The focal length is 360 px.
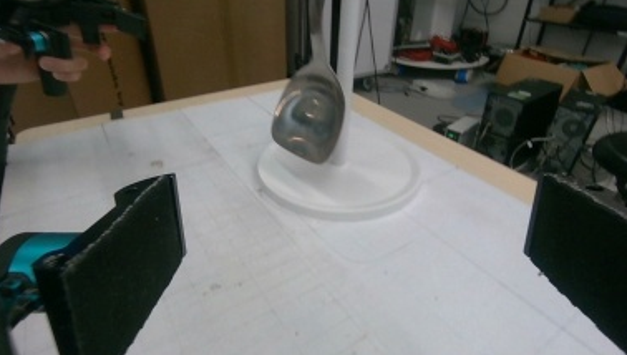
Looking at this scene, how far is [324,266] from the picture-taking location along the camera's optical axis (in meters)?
0.327

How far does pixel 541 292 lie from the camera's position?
30.1cm

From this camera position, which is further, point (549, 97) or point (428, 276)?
point (549, 97)

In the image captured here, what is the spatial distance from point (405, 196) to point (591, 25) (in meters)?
2.991

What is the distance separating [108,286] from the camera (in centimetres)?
6.2

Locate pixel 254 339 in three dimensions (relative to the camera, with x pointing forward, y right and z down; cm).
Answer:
(26.6, -4.3, 11.9)

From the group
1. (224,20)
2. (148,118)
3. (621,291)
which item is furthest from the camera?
(224,20)

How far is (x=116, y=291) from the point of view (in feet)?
0.212

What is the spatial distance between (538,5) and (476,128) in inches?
76.54

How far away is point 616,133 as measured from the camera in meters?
1.026

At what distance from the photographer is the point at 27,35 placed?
1.037 feet

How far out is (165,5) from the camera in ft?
5.320

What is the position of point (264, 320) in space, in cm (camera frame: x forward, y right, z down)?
(27.8, -3.8, 11.0)

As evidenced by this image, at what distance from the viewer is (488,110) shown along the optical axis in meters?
1.654

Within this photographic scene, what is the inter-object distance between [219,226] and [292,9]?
7.580 ft

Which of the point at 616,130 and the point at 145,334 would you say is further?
the point at 616,130

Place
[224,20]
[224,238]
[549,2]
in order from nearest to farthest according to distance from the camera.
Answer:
1. [224,238]
2. [224,20]
3. [549,2]

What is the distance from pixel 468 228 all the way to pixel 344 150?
0.168m

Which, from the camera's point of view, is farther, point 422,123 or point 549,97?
point 422,123

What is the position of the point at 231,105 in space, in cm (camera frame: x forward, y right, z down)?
(65.8, -15.0, -13.2)

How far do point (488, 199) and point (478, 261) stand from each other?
4.23 inches

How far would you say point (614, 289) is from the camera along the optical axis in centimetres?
6.5

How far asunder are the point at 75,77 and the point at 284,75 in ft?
6.260
